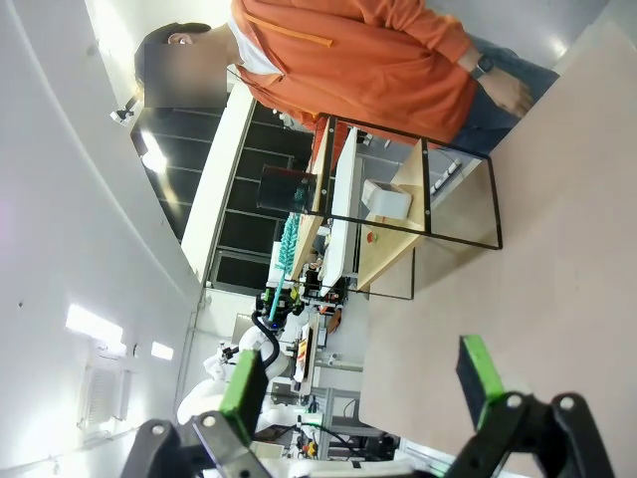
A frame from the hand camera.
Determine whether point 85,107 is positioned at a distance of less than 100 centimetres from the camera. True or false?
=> False
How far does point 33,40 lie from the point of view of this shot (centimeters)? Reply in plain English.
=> Looks like 121 centimetres.
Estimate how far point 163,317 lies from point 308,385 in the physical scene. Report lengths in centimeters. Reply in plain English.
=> Best guess: 241 centimetres.
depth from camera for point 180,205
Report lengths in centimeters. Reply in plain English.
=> The camera is 460 centimetres from point 180,205.
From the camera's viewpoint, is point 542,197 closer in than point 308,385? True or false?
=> True
